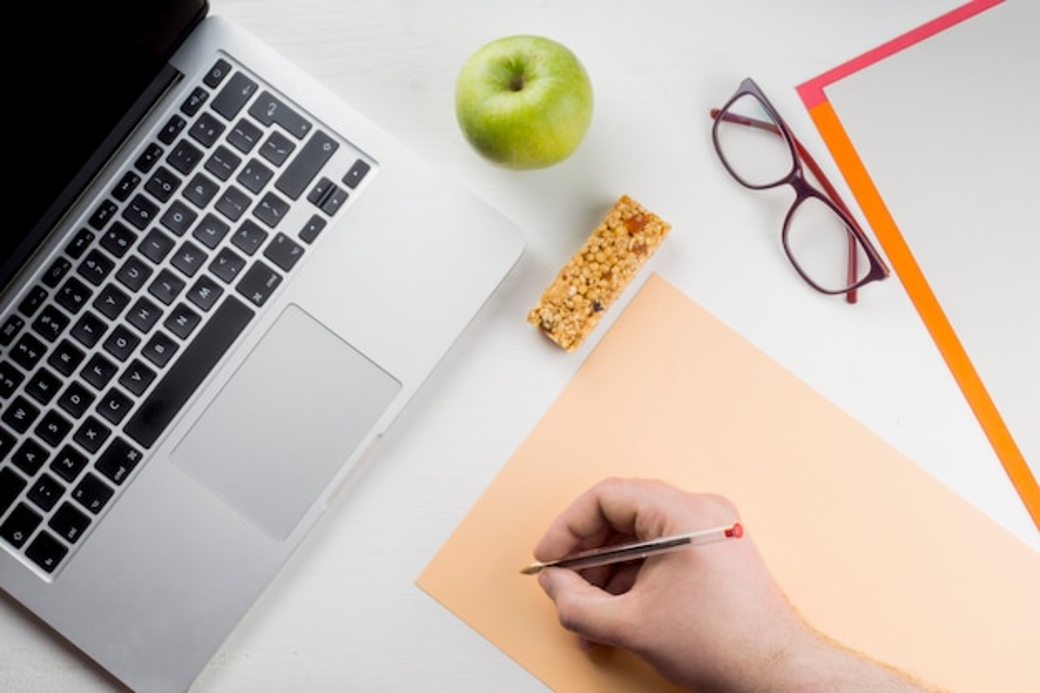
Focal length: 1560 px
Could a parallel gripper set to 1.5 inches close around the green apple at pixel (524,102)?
no

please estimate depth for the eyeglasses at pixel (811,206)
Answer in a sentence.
Relative to the camera, the eyeglasses at pixel (811,206) sits at a depth of 34.6 inches.

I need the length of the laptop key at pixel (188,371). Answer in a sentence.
Taking its longest dimension, the laptop key at pixel (188,371) measures about 3.6 inches.

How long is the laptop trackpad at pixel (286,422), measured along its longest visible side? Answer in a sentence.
The estimate for the length of the laptop trackpad at pixel (286,422) is 4.1 inches.

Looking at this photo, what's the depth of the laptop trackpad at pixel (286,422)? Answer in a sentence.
The z-distance from the camera to the laptop trackpad at pixel (286,422) is 32.2 inches.

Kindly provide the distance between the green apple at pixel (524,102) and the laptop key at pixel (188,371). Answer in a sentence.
The laptop key at pixel (188,371) lies at a distance from the green apple at pixel (524,102) of about 8.8 inches.

